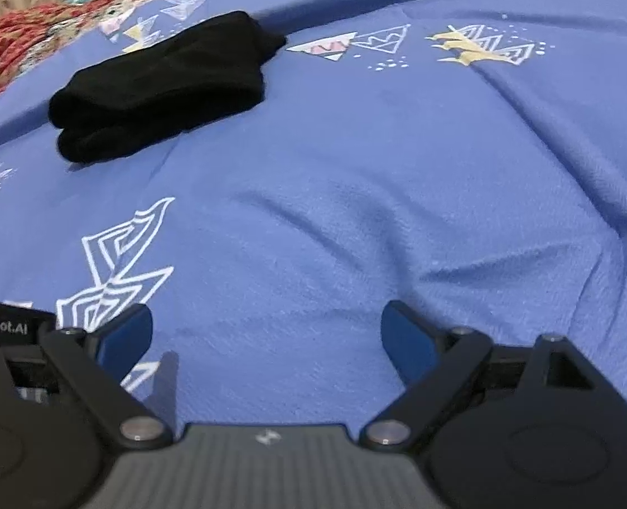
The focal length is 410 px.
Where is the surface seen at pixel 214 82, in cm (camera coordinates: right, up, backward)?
(-8.2, 14.4, -32.3)

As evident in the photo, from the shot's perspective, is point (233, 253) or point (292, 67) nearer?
point (233, 253)

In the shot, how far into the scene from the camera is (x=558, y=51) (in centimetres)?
26.0

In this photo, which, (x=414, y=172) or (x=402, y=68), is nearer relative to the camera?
(x=414, y=172)

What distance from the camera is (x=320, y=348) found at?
14.5 centimetres

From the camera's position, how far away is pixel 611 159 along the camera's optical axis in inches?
6.08

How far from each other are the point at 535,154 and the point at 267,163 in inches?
6.05

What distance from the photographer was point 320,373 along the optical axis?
0.139 meters

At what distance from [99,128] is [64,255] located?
156mm

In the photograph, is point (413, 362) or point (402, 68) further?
point (402, 68)

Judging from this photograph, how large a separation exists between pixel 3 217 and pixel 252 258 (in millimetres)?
317

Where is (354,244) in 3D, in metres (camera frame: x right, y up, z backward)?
(0.017, 0.004, -0.171)

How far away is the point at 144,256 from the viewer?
21.7cm

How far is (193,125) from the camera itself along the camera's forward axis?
0.345 meters

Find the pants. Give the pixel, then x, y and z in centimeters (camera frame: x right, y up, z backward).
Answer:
(163, 87), at (-13.1, 14.6, -33.0)

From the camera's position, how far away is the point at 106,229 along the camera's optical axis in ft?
0.844

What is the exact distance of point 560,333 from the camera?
0.119 metres

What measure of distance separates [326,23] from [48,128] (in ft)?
1.482
